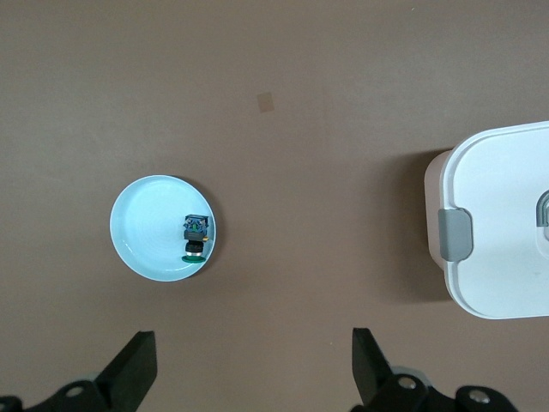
Is the spot @ [194, 236] on the left or right of the gripper as seen in the photo?
=> Left.
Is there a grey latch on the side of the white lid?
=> Yes, there is a grey latch on the left side of the white lid.
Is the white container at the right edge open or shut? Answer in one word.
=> Shut
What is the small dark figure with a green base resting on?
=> It is resting on the round light blue plate.
What advance is still needed to bring the fingertips level with the spot @ [194, 236], in millimetres? A rough figure will do.
=> About 387 millimeters.
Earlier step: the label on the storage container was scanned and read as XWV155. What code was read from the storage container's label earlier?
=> The code read from the label was XWV155.
